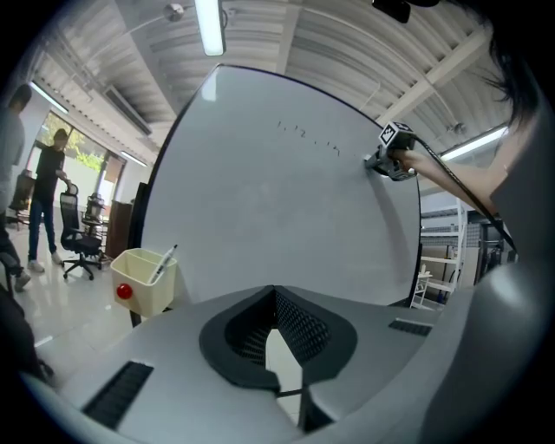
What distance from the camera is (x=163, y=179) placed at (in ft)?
0.855

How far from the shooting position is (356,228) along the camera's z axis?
1.283 ft

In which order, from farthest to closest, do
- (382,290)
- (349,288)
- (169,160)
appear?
1. (382,290)
2. (349,288)
3. (169,160)

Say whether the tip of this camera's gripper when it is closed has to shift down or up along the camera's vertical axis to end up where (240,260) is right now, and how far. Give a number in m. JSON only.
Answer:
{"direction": "down", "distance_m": 0.039}

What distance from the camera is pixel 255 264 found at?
30.8 centimetres

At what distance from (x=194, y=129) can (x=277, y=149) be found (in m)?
0.244

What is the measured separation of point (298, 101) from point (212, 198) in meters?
0.453

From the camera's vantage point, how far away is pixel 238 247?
0.301 m

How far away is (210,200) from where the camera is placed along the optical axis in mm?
290

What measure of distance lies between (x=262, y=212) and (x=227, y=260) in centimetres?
14.2

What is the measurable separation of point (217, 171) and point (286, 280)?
1.083ft

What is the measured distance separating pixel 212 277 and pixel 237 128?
0.401m

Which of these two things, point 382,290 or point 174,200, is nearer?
point 174,200

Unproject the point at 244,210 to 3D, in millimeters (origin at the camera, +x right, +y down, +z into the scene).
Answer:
(-79, -28, 310)

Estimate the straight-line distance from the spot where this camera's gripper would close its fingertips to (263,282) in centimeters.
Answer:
22.7

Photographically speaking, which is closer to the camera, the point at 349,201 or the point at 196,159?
the point at 196,159

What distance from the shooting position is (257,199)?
31.8 centimetres

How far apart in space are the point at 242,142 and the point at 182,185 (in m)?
0.190

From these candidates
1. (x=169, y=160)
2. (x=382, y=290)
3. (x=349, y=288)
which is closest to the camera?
(x=169, y=160)

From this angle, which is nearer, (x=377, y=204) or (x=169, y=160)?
(x=169, y=160)

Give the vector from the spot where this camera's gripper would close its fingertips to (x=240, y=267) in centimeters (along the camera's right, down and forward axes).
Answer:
(-9.7, 5.7, 18.9)

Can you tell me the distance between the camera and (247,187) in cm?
31.4

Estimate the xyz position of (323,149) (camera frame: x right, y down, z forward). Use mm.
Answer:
(145, -233, 378)

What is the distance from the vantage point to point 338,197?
1.245 ft

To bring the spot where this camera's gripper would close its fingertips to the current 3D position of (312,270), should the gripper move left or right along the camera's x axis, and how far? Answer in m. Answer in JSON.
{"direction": "right", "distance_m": 0.088}

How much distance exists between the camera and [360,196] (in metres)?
0.404

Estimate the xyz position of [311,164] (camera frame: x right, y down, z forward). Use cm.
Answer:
(10.1, -17.1, 36.3)
